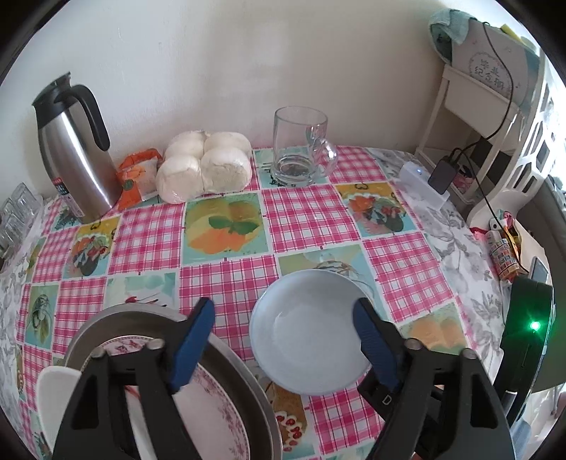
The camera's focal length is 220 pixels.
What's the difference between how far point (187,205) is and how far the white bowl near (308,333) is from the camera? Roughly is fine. Approximately 119 mm.
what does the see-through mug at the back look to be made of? Clear glass
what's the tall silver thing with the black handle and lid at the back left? It's a thermal jug.
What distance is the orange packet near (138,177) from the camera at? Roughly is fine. Somewhere near 294 mm.
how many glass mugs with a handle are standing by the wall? There is one.
